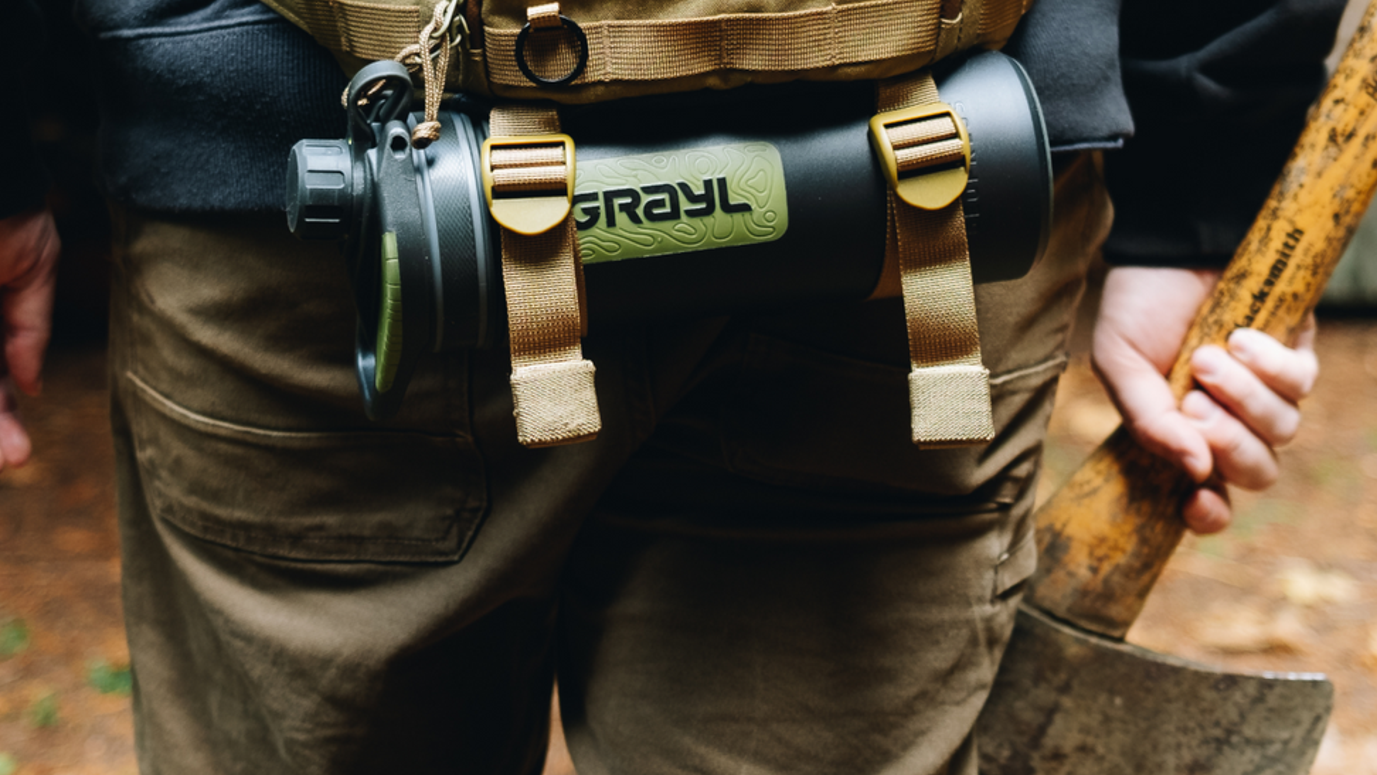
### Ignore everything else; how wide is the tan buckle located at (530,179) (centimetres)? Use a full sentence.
From the image, the width of the tan buckle located at (530,179) is estimated at 3.2 centimetres.

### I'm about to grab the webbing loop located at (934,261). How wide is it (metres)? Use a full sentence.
A gripper closing on the webbing loop located at (934,261) needs an opening of about 0.024 metres.

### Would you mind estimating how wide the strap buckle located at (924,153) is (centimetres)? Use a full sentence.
A grasp on the strap buckle located at (924,153) requires a jaw opening of about 3.2 centimetres.

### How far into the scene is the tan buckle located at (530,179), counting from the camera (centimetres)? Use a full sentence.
Relative to the camera, the tan buckle located at (530,179) sits at a depth of 74.8 centimetres.

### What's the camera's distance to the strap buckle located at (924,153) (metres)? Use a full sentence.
In this image, the depth of the strap buckle located at (924,153) is roughly 0.773 metres.

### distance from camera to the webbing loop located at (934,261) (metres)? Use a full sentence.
Looking through the camera, the webbing loop located at (934,261) is about 0.788 metres away.

